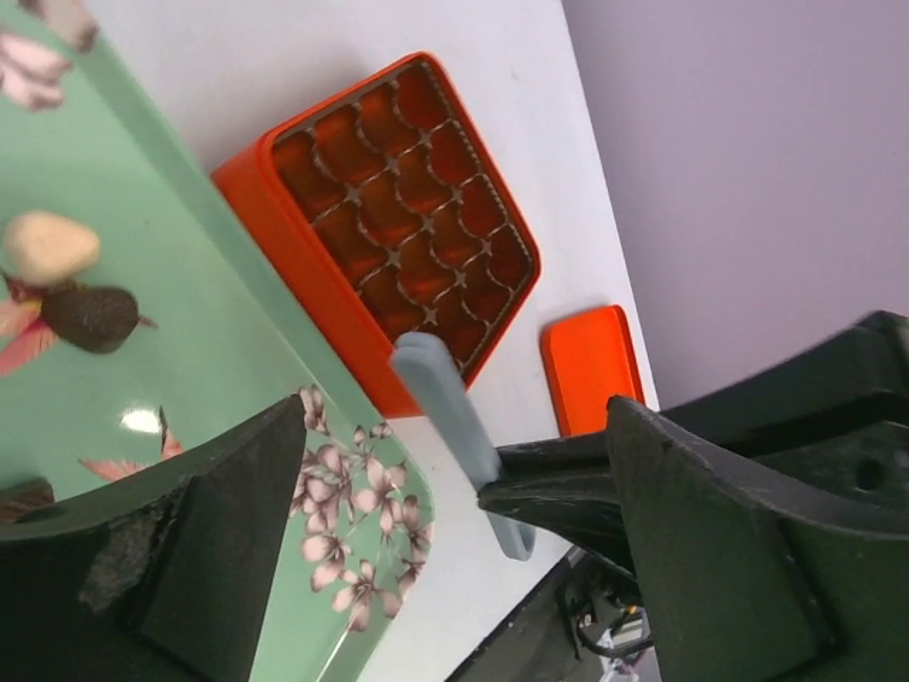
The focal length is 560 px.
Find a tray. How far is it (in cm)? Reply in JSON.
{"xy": [377, 192], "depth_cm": 33.6}
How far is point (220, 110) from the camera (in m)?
0.311
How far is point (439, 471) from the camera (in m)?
0.398
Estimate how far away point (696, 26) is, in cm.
67.1
